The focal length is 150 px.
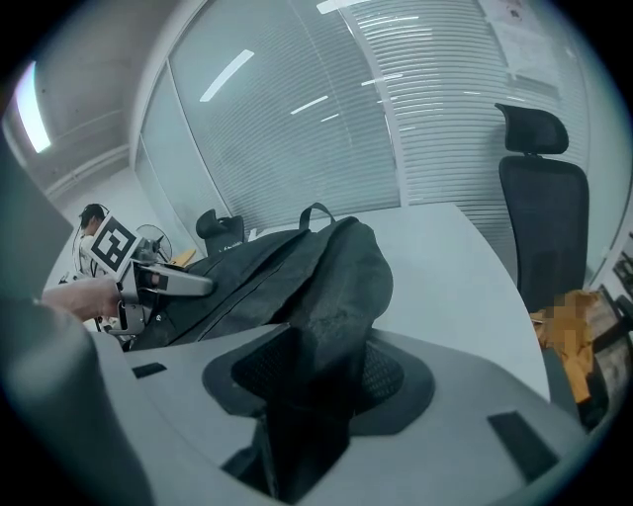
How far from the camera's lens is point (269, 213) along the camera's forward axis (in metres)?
0.852

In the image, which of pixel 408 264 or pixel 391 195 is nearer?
pixel 408 264

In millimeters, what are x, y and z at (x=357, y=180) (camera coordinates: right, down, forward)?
(166, -296, 574)

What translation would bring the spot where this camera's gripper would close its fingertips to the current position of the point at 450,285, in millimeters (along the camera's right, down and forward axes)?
(271, 13, 129)

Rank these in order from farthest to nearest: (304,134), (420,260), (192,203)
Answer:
(192,203)
(304,134)
(420,260)

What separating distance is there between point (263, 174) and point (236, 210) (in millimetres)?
370

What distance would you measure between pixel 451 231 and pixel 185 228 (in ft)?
7.420

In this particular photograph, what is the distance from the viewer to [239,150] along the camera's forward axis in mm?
661

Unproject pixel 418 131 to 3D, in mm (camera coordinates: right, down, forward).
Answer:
(354, -419, 378)

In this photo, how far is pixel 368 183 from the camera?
565 millimetres

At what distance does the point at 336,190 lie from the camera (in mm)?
633

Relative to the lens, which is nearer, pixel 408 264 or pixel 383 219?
pixel 408 264

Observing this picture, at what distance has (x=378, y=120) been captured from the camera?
1.337 feet

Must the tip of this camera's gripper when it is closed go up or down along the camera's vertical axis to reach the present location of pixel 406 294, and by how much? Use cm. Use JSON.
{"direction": "down", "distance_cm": 3.2}

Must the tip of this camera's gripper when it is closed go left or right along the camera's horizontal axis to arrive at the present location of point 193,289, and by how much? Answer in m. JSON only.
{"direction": "left", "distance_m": 0.162}

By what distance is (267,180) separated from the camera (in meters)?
0.723

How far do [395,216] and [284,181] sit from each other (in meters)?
0.536

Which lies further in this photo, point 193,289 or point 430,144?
point 430,144

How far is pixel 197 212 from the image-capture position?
1.142 m

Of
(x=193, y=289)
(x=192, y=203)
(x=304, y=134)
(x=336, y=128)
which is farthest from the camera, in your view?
(x=192, y=203)

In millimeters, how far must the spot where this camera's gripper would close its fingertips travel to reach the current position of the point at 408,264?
315

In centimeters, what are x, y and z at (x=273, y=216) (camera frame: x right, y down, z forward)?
(-26.1, -20.7, 85.7)

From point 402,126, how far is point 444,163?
0.206 meters

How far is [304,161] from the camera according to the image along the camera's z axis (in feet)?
1.980

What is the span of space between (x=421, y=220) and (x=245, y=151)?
868 millimetres

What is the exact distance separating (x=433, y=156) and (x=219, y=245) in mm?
1243

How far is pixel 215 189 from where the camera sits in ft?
2.892
